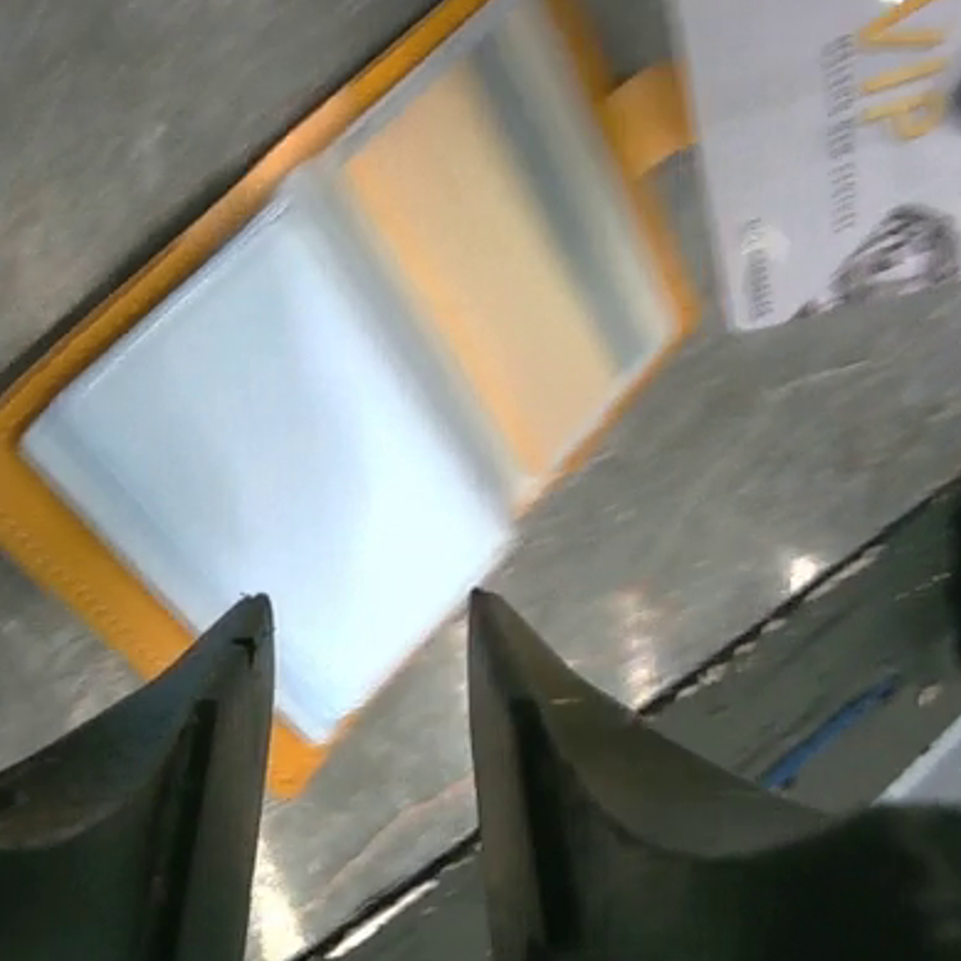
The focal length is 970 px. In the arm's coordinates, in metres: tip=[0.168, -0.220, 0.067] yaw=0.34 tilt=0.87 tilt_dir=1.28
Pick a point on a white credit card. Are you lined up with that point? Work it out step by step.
White credit card: at (836, 20)
Spot straight below the gripper: (242, 562)
Error right in the picture ≈ 0.072 m
Error up in the picture ≈ 0.091 m
Picture right, in the arm's axes = (cos(yaw), sin(yaw)) = (cos(0.34), sin(0.34)) = (0.943, 0.333)
Picture up, in the arm's axes = (-sin(yaw), cos(yaw)) = (-0.333, 0.943)
Move = error right * picture right + error up * picture up = 0.072 * (0.943, 0.333) + 0.091 * (-0.333, 0.943) = (0.038, 0.110) m
New position = tip + move = (0.168, -0.220) + (0.038, 0.110) = (0.206, -0.110) m
Length of the move = sqrt(0.038^2 + 0.110^2) = 0.116 m
Lined up (within 0.02 m)? 0.116 >= 0.02, so no
